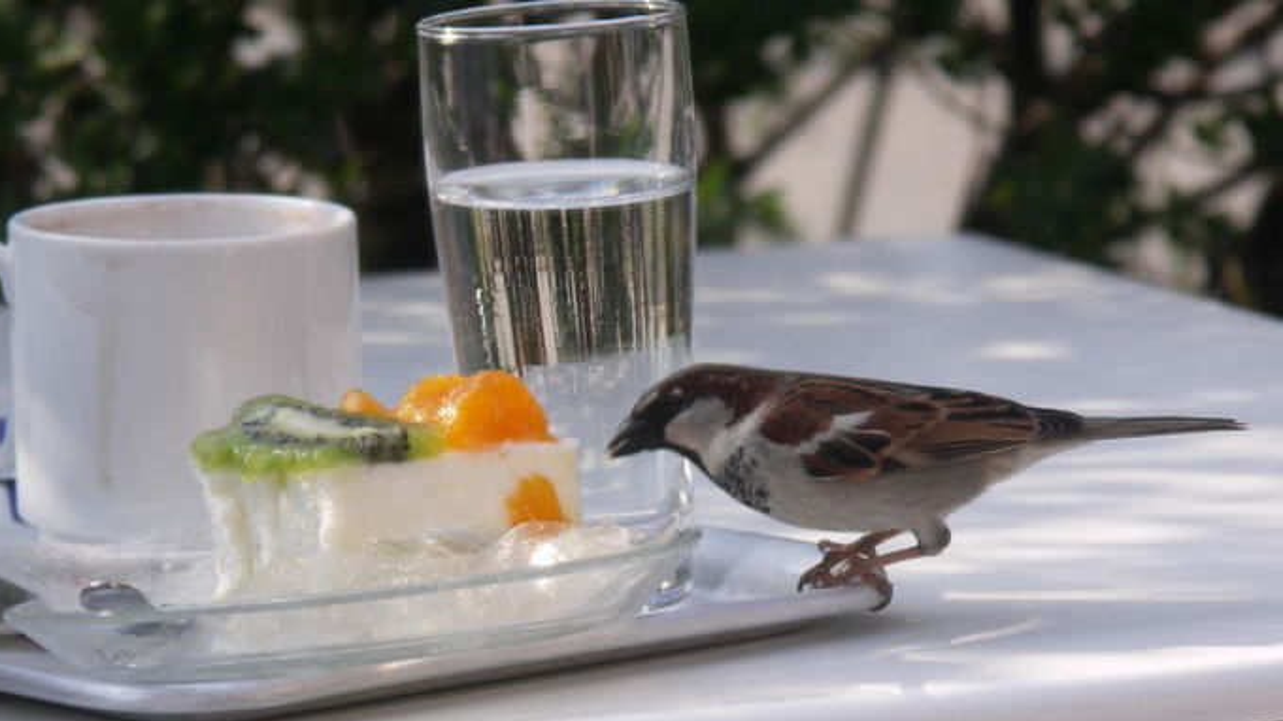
1. camera to the sparrow distance pls
Use meters. Answer in JSON.
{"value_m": 0.738}
2. Estimate the camera's range to the dessert slice near (378, 474). Use meters. Answer in JSON.
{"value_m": 0.716}
3. For the orange segment near (493, 414), is its width over 0.05 meters? Answer in JSON.
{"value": false}
